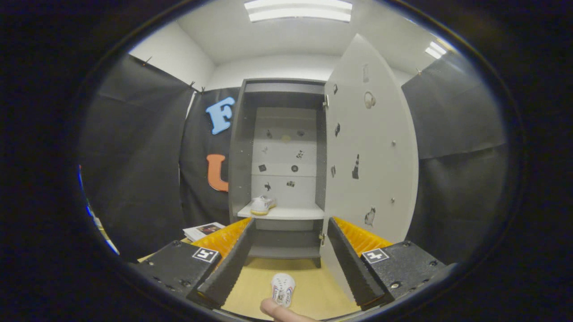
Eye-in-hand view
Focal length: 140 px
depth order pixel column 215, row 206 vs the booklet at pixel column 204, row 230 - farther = Pixel column 215, row 206.
